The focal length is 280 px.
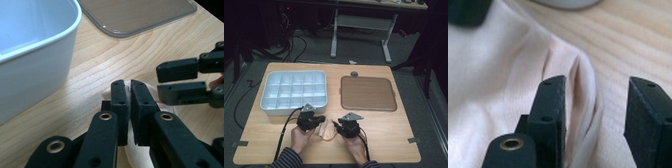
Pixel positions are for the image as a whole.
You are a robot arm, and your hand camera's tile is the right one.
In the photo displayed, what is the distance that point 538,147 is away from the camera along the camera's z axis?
0.244ft

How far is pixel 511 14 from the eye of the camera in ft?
0.385

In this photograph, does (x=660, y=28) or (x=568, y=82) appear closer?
(x=568, y=82)

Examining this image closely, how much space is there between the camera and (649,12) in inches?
7.05

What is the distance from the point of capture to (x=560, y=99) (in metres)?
0.087

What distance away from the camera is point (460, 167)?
0.345 feet

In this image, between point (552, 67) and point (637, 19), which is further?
point (637, 19)

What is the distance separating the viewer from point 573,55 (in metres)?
0.145

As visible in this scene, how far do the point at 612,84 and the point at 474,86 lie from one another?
71mm

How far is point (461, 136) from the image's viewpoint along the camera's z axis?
0.363 ft

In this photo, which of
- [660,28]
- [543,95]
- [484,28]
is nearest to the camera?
[543,95]

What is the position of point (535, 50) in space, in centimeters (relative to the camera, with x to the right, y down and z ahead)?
(-1.1, -1.5, 13.0)

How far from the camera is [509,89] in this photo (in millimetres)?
126

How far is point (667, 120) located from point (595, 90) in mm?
69

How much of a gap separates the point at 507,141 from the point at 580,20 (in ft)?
0.418

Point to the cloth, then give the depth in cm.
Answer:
(460,97), 12.4 cm

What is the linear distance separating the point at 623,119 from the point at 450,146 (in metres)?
0.080

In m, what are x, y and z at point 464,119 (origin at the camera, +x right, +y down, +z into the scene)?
(-0.037, 0.014, 0.112)
